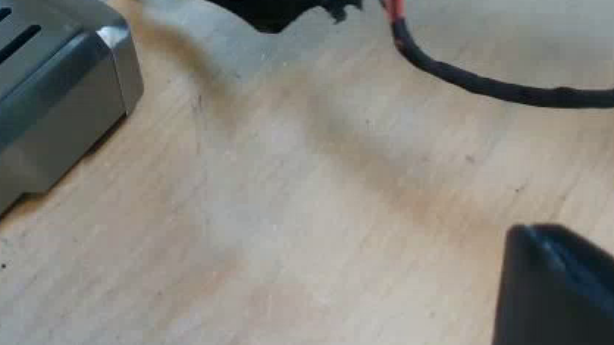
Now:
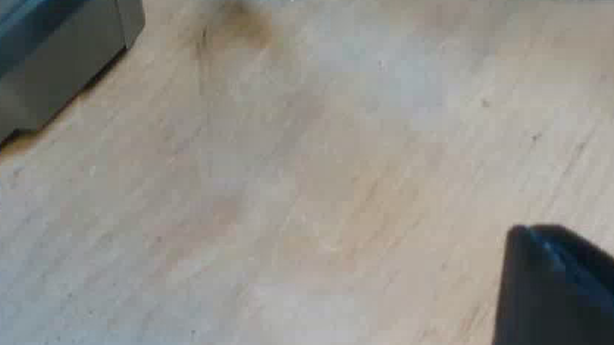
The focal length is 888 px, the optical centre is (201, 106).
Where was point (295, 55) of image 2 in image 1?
[287, 117]
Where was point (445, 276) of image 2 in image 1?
[434, 325]
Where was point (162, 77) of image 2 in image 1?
[161, 140]
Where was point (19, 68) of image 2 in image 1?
[26, 136]
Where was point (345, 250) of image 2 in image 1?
[338, 302]
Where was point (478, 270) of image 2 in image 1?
[465, 319]
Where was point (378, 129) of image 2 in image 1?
[367, 186]
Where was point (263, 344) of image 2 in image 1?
out of view
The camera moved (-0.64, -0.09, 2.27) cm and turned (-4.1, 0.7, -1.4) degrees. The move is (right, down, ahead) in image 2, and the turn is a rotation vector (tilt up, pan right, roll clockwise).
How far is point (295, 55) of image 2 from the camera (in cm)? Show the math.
In image 1: (287, 117)
Lens distortion: small
With the camera's turn undone = (287, 117) rotated by (4.1, -0.7, 1.4) degrees = (277, 55)
Shift in x = 277 − 295 = -18 px
Pixels from centre = 277 − 201 = 76 px
Depth = (focal length × move right − pixels from centre × move ahead) / shift = (888 × (-0.64) − 76 × 2.27) / (-18) = (-568.32 − 172.52) / (-18) = -740.84 / (-18) = 41.2 cm
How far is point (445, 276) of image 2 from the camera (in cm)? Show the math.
In image 1: (434, 325)
Lens distortion: small
With the camera's turn undone = (434, 325) rotated by (4.1, -0.7, 1.4) degrees = (414, 263)
Shift in x = 414 − 445 = -31 px
Pixels from centre = 414 − 201 = 213 px
Depth = (focal length × move right − pixels from centre × move ahead) / shift = (888 × (-0.64) − 213 × 2.27) / (-31) = (-568.32 − 483.51) / (-31) = -1051.83 / (-31) = 33.9 cm
